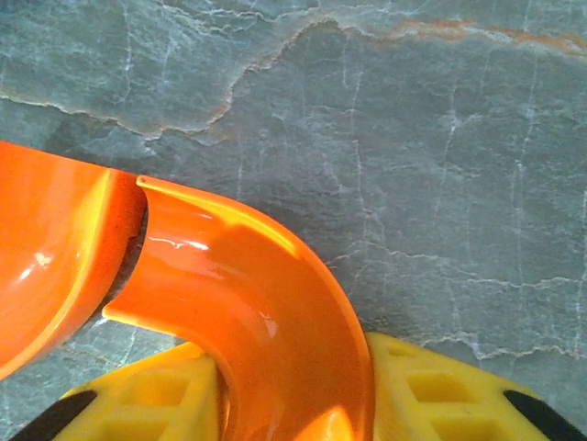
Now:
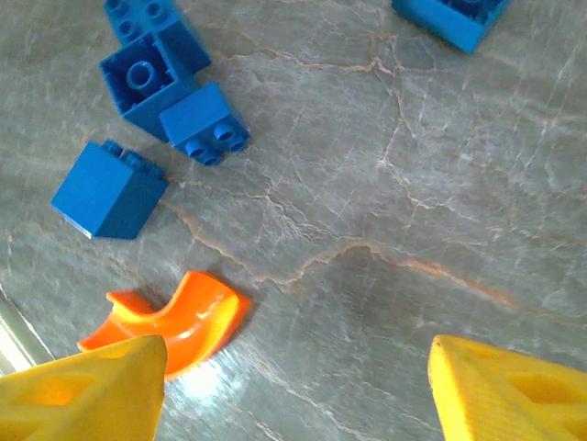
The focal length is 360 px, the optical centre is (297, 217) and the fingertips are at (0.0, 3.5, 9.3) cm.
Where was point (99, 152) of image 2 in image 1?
out of view
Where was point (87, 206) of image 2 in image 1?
out of view
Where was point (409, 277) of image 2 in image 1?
[417, 53]
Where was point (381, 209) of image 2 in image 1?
out of view
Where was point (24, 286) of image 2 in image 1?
out of view
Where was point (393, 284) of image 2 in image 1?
[393, 72]
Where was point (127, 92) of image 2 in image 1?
out of view
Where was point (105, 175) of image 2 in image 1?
out of view
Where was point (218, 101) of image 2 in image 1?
out of view
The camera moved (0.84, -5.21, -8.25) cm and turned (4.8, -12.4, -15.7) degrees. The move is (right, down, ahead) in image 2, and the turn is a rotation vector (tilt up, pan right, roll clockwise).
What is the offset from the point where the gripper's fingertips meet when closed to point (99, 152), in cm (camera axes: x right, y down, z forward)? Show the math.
In image 1: out of view, so can't triangulate
Depth by eye ~ 17.5 cm
Right of the camera = (x - centre x) * depth / focal length = (99 - 297) * 17.5 / 360 = -9.6 cm
Down from the camera = (y - centre y) * depth / focal length = (152 - 217) * 17.5 / 360 = -3.2 cm
Offset = (right, down, depth) - fingertips = (-9.6, -3.2, 17.5) - (0.0, 3.5, 9.3) = (-9.6, -6.7, 8.2) cm
Between the fingers? no
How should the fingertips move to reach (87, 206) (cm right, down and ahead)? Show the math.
In image 1: out of view, so can't triangulate
Depth by eye ~ 17.3 cm
Right of the camera = (x - centre x) * depth / focal length = (87 - 297) * 17.3 / 360 = -10.1 cm
Down from the camera = (y - centre y) * depth / focal length = (206 - 217) * 17.3 / 360 = -0.5 cm
Offset = (right, down, depth) - fingertips = (-10.1, -0.5, 17.3) - (0.0, 3.5, 9.3) = (-10.1, -4.0, 8.0) cm
Between the fingers? no
